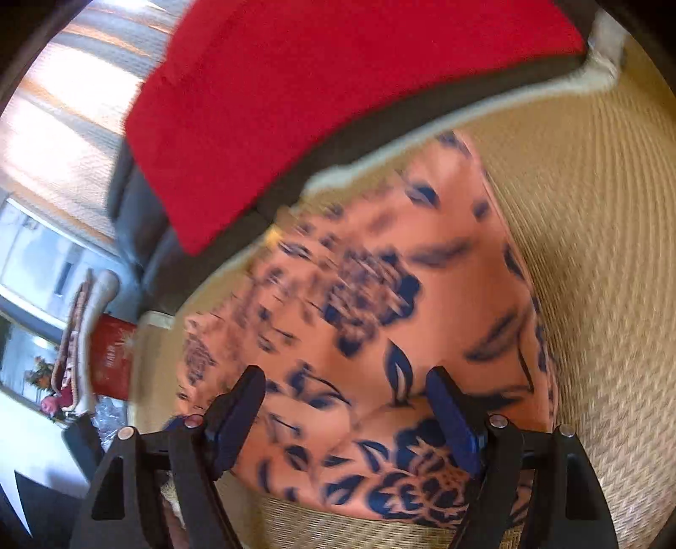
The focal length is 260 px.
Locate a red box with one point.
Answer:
(112,359)

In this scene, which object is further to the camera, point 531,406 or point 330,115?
point 330,115

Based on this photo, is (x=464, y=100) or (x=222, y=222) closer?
(x=464, y=100)

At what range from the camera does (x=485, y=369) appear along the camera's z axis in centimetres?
11.1

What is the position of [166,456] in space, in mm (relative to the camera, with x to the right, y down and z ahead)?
(-56, 53, 58)

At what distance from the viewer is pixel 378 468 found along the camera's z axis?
112 mm

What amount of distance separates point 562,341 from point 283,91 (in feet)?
1.605

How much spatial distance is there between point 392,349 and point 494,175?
0.537 feet

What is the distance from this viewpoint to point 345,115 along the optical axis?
1.103 feet

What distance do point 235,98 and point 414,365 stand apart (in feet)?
1.735

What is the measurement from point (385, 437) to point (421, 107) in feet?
1.299

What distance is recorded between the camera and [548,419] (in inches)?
3.06

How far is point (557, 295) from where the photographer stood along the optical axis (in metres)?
0.113

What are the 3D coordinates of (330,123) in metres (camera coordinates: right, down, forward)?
(-0.015, -0.273, 0.353)

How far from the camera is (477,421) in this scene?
72mm

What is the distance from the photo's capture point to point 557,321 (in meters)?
0.109

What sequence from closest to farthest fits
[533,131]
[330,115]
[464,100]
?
1. [533,131]
2. [464,100]
3. [330,115]

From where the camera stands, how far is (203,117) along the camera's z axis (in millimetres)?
400
